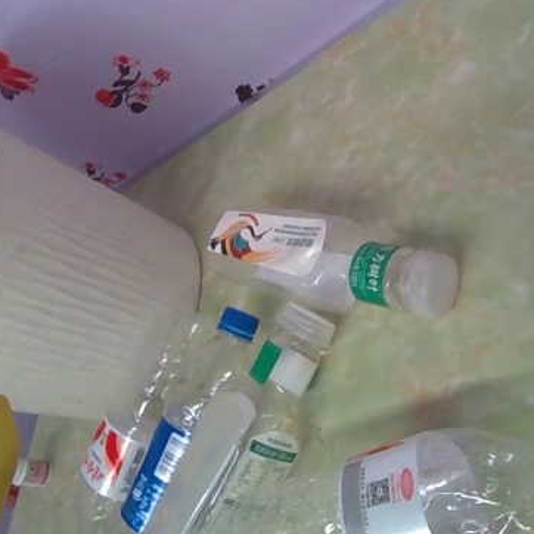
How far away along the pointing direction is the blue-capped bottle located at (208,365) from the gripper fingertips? It's 30.3 cm.
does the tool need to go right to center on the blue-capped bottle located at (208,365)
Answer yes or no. no
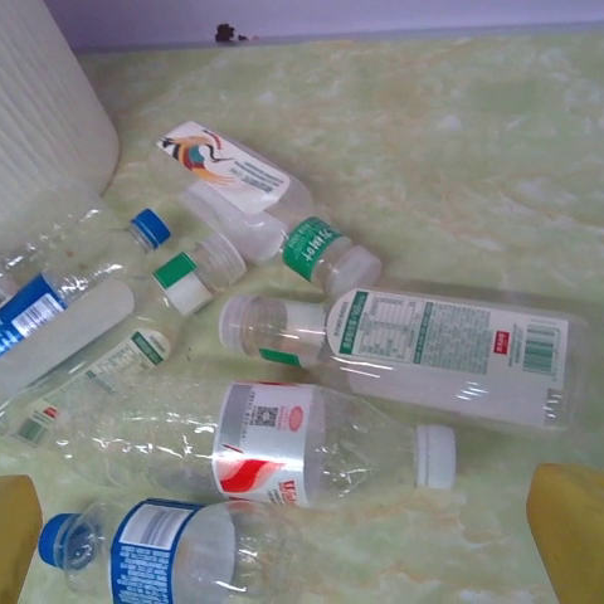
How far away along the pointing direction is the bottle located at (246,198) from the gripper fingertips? It's 27.5 cm.
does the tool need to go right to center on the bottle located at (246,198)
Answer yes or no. no
